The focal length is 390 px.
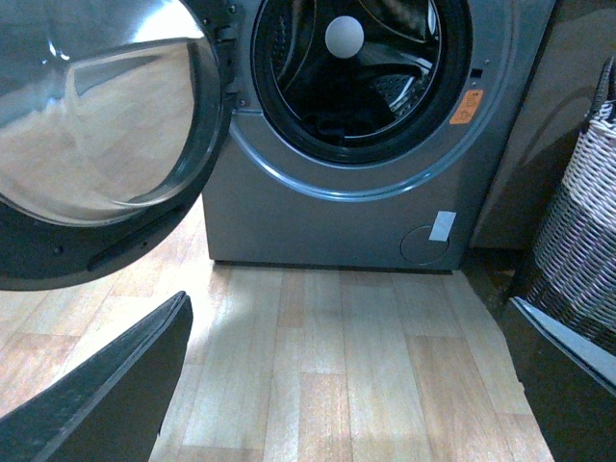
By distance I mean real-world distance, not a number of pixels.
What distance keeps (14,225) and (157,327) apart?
0.367 metres

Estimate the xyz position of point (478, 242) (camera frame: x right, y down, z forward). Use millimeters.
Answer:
(398, 13, 890)

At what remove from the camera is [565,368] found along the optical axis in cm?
7.9

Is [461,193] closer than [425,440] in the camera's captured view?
No

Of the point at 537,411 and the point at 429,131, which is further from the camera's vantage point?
the point at 429,131

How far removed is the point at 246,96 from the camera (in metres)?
0.693

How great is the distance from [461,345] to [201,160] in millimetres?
641

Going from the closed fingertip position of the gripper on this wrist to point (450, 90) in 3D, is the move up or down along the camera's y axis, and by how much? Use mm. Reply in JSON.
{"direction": "up", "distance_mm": 293}

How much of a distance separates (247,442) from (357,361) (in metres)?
0.256

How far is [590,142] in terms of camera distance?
668 mm

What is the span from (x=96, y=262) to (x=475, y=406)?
0.659 metres

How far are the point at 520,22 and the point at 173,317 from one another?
758 millimetres

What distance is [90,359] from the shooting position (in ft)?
0.245

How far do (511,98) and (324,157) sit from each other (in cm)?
36.5

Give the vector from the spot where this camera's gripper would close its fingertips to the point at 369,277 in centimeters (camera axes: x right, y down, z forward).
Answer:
(14.2, 8.3, 85.2)

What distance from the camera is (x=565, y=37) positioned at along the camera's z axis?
24.79 inches

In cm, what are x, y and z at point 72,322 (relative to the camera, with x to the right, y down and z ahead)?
(-48.5, 17.8, 78.6)

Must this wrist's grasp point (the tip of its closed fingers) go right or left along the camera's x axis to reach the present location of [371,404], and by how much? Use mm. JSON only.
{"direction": "right", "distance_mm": 102}

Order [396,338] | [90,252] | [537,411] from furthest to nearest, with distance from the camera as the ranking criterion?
[396,338] > [90,252] > [537,411]

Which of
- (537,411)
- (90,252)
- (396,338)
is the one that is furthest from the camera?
(396,338)

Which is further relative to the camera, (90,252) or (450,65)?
(450,65)

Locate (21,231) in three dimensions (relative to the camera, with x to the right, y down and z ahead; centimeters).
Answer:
(-27.4, -0.5, 36.5)

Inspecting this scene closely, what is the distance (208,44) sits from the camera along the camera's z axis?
1.960 ft

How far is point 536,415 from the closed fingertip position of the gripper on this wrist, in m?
0.051

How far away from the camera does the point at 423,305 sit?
0.895 metres

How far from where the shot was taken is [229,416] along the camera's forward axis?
2.118 ft

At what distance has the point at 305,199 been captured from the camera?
843 mm
